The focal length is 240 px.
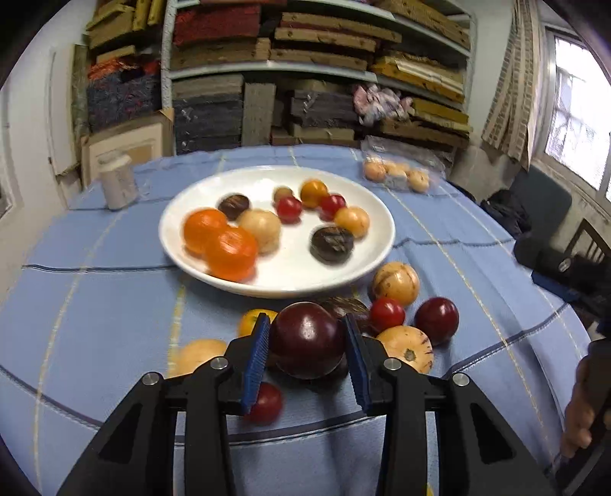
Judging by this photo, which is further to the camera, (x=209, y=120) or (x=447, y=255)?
(x=209, y=120)

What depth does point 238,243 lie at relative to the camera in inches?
6.98

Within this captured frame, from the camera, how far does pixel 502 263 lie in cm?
26.7

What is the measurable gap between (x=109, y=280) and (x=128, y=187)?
191mm

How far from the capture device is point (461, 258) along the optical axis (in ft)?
0.876

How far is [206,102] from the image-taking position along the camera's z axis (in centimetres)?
96.3

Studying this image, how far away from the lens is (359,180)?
1.389 feet

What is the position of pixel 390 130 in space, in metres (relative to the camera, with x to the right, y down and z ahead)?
(0.468, -0.721, 1.111)

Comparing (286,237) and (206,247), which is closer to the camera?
(206,247)

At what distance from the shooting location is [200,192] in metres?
0.278

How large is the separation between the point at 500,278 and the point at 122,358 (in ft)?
1.404

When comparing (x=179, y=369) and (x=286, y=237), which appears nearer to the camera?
(x=179, y=369)

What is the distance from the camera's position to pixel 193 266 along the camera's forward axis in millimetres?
187

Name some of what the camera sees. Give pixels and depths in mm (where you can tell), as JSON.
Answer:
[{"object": "white plate", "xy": [290, 286]}, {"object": "cherry tomato", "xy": [386, 313], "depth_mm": 163}, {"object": "dark red plum", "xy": [307, 339], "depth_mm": 104}, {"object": "white jar", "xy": [117, 185], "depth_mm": 268}, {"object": "yellow tomato", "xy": [251, 319]}]

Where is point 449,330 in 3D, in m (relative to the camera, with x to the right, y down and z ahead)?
(0.111, 0.055, 0.153)

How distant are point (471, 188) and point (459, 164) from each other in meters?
0.206

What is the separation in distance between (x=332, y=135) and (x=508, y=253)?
3.813 ft

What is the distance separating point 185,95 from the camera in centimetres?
90.3
